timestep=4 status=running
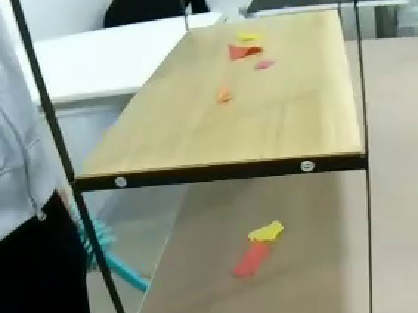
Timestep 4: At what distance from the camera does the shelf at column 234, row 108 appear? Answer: Close to 42.2 centimeters.
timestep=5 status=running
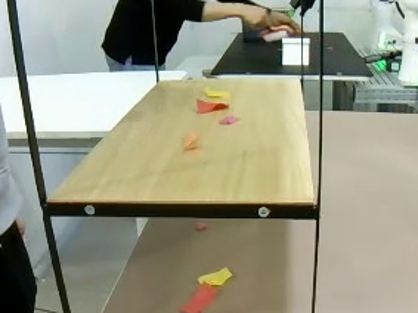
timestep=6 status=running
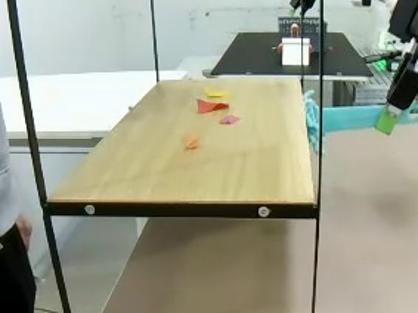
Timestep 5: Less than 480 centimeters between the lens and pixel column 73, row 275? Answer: Yes
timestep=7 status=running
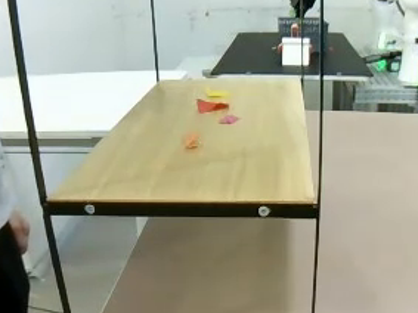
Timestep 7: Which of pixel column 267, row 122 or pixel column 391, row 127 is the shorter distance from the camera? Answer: Pixel column 267, row 122 is the nearer one.
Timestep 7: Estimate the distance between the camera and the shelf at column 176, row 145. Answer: 47.9 centimeters or so.
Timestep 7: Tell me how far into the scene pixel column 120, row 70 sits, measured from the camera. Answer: It's roughly 348.2 centimeters from the lens.
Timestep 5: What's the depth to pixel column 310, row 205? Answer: I'd estimate 36.0 centimeters.
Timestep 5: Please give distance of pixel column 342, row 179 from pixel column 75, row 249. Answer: Best guess: 167.4 centimeters.
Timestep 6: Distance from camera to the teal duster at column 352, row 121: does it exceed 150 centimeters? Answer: No
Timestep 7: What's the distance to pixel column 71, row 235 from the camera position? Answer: It's 235.4 centimeters away.
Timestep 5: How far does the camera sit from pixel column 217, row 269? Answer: Maybe 57.8 centimeters.
